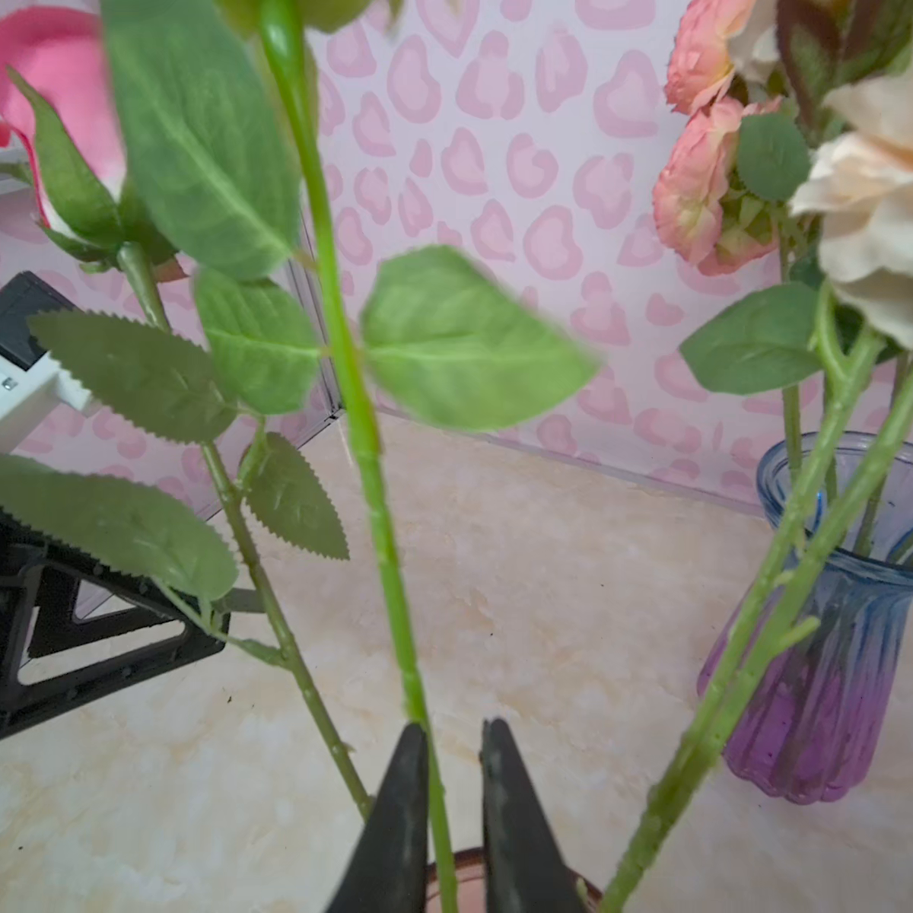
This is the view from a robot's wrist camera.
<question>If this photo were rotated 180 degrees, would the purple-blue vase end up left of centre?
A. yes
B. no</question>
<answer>A.</answer>
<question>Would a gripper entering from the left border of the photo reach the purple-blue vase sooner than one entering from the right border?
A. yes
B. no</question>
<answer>B.</answer>
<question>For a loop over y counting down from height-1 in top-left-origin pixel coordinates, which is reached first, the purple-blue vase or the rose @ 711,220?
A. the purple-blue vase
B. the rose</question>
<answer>A.</answer>
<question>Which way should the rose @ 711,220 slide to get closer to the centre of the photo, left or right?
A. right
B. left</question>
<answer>B.</answer>
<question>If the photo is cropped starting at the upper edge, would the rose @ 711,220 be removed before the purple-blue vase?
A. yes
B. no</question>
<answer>A.</answer>
